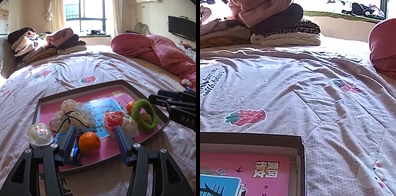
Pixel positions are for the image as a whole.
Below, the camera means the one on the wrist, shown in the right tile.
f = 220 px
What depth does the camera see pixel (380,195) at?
0.208 m

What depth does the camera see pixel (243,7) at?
1.115 m

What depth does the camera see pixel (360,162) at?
0.272 m

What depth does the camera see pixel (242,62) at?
0.711 m

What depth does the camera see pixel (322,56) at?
0.798 m

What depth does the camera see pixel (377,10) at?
2.969 m

